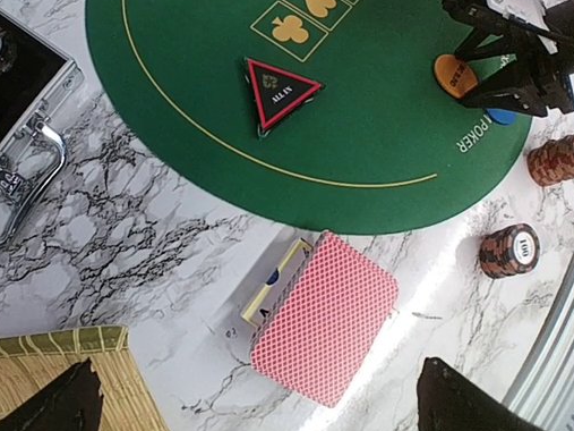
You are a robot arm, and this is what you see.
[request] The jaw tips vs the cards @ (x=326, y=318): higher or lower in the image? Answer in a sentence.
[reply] In the image, the jaw tips appear lower than the cards @ (x=326, y=318).
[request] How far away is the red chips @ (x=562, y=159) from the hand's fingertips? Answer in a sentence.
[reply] The distance from the fingertips to the red chips @ (x=562, y=159) is 33.4 cm.
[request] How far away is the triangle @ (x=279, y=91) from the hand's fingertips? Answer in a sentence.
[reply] The distance from the fingertips to the triangle @ (x=279, y=91) is 23.0 cm.
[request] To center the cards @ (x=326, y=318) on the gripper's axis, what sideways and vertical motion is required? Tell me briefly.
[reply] Shift 4.4 cm to the right and 7.8 cm down.
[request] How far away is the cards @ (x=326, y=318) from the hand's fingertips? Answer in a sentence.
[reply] The distance from the fingertips to the cards @ (x=326, y=318) is 14.1 cm.
